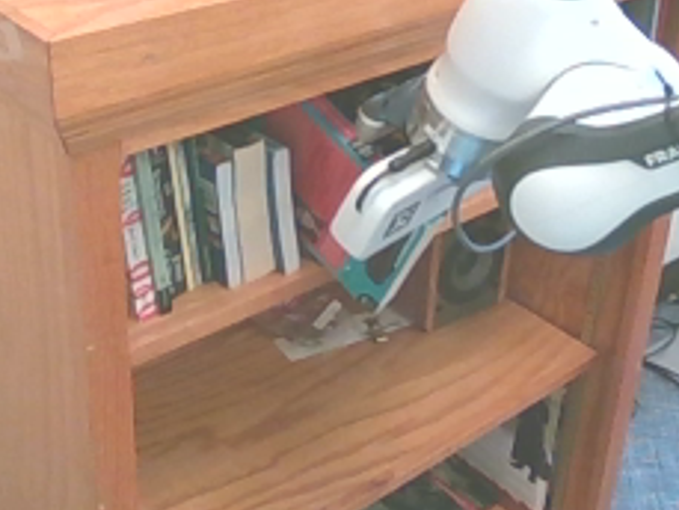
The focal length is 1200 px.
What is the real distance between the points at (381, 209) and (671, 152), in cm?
23.9
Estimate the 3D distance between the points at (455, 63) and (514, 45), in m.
0.055
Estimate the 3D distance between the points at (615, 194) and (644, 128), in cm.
4.6
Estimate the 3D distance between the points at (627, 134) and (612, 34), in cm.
10.6
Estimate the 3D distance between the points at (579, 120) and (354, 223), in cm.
21.2
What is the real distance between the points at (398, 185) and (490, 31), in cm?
13.8
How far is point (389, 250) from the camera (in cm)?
100.5
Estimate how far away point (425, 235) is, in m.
1.012
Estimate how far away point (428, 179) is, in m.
0.892
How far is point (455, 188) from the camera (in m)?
0.946
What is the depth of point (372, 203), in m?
0.880
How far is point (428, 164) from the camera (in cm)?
90.0
